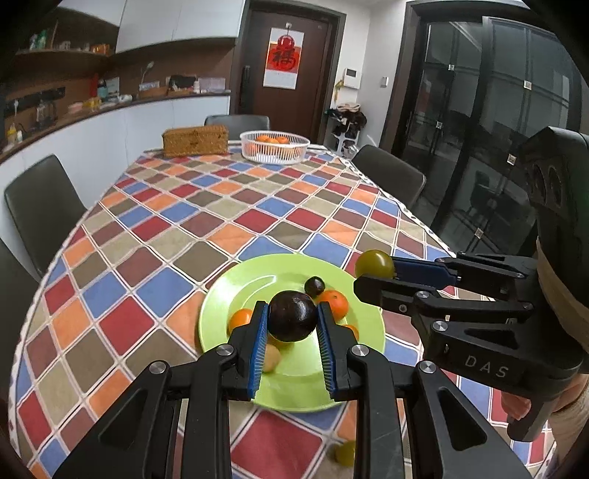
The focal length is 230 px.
Which one is more in the foreground, the point at [159, 314] or the point at [274, 141]? Answer: Pretty sure it's the point at [159, 314].
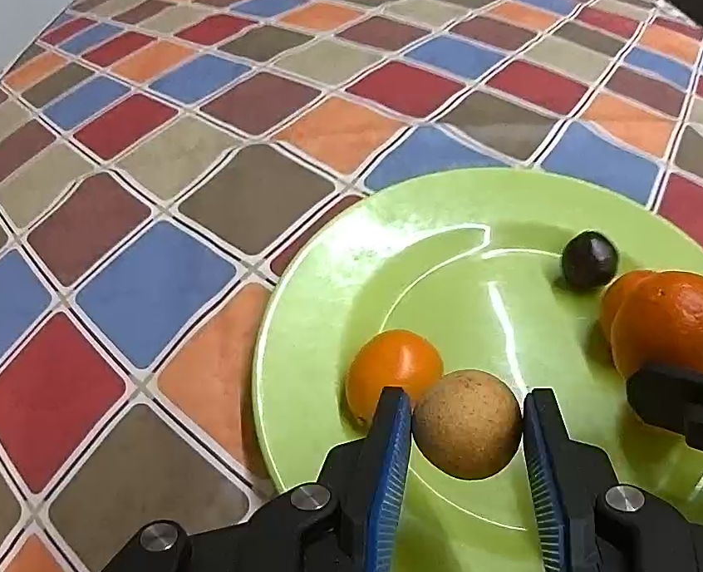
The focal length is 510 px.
Which one is more in the foreground, the point at [198, 169] or the point at [435, 520]? Answer: Pretty sure it's the point at [435, 520].
